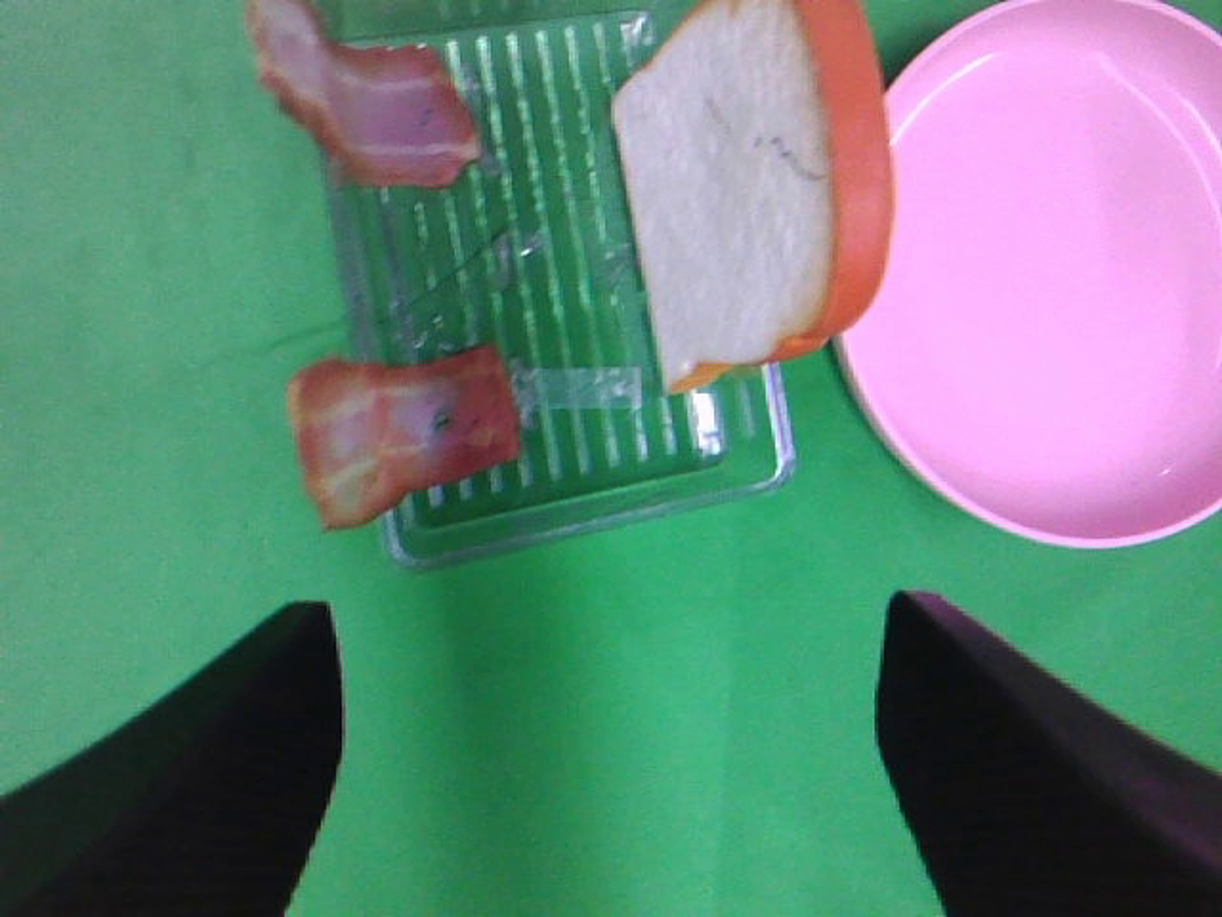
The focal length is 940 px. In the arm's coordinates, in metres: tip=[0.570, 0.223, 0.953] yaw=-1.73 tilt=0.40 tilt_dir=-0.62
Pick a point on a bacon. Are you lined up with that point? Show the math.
Bacon: at (388, 113)
Spot straight below the gripper: (479, 495)
Error right in the image: about -0.034 m
Error up in the image: about 0.134 m
Image right, in the arm's axes = (cos(yaw), sin(yaw)) = (cos(-1.73), sin(-1.73)) = (-0.159, -0.987)
Image up, in the arm's axes = (-sin(yaw), cos(yaw)) = (0.987, -0.159)
Move = error right * image right + error up * image up = -0.034 * (-0.159, -0.987) + 0.134 * (0.987, -0.159) = (0.138, 0.012) m
Goal = tip + move = (0.570, 0.223) + (0.138, 0.012) = (0.708, 0.235) m
Distance to move = sqrt(0.138^2 + 0.012^2) = 0.139 m
Lined up (within 0.02 m)? 0.139 >= 0.02, so no
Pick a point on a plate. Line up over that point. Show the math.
Plate: at (1033, 358)
Spot straight below the gripper: (479, 495)
Error right in the image: about 0.218 m
Error up in the image: about 0.056 m
Image right, in the arm's axes = (cos(yaw), sin(yaw)) = (cos(-1.73), sin(-1.73)) = (-0.159, -0.987)
Image up, in the arm's axes = (-sin(yaw), cos(yaw)) = (0.987, -0.159)
Move = error right * image right + error up * image up = 0.218 * (-0.159, -0.987) + 0.056 * (0.987, -0.159) = (0.021, -0.224) m
Goal = tip + move = (0.570, 0.223) + (0.021, -0.224) = (0.591, -0.001) m
Distance to move = sqrt(0.021^2 + (-0.224)^2) = 0.225 m
Lined up already (within 0.02 m)? 0.225 >= 0.02, so no
